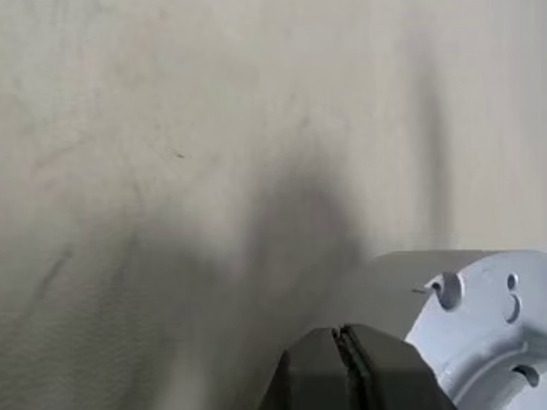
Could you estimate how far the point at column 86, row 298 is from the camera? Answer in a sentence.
The camera is separated from the point at column 86, row 298 by 92 millimetres.
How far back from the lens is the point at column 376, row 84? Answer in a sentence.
The scene depth at the point at column 376, row 84 is 205 millimetres.
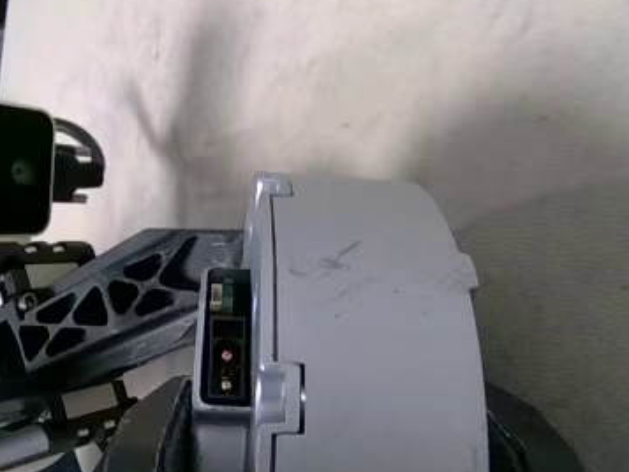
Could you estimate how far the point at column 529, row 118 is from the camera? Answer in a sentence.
The camera is separated from the point at column 529, row 118 by 117 millimetres.
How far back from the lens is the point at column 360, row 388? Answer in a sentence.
The scene depth at the point at column 360, row 388 is 73 millimetres.
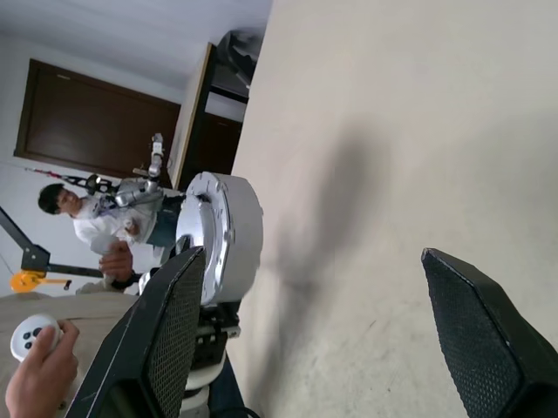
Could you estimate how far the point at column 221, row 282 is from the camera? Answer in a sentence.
The camera is separated from the point at column 221, row 282 by 207 millimetres.
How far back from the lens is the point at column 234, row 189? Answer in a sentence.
The scene depth at the point at column 234, row 189 is 212 millimetres.
